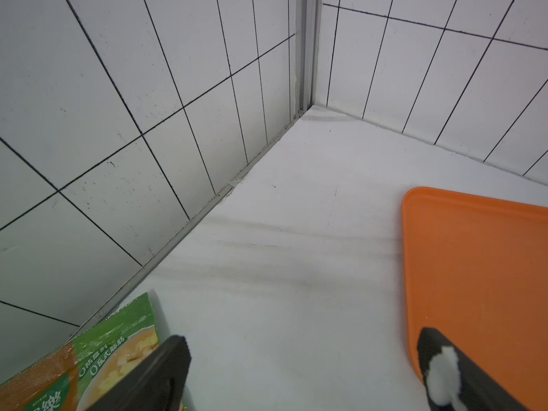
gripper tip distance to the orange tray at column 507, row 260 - 12.0 inches
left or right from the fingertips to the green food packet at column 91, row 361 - left
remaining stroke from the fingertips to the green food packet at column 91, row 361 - 2.6 inches
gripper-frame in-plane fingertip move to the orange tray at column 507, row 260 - 9.9 inches to the right, 3.3 inches down
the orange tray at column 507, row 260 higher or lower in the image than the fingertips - higher
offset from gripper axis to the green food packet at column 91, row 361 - 6.9 inches to the left, 4.7 inches down
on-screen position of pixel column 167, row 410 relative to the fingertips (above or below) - below
